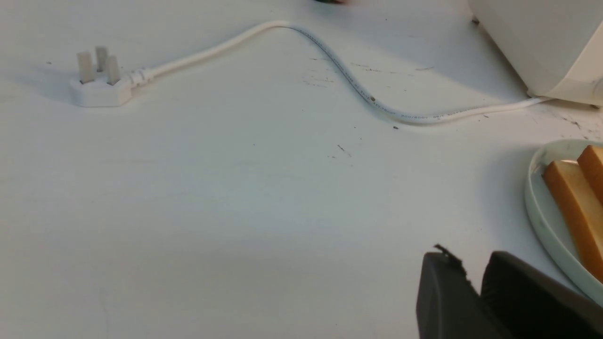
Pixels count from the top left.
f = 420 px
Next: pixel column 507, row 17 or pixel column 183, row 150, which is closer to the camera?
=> pixel column 183, row 150
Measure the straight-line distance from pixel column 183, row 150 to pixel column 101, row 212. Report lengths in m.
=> 0.066
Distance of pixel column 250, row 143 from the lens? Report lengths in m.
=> 0.295
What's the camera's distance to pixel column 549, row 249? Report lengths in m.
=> 0.285
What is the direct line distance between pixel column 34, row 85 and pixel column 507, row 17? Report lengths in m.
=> 0.450
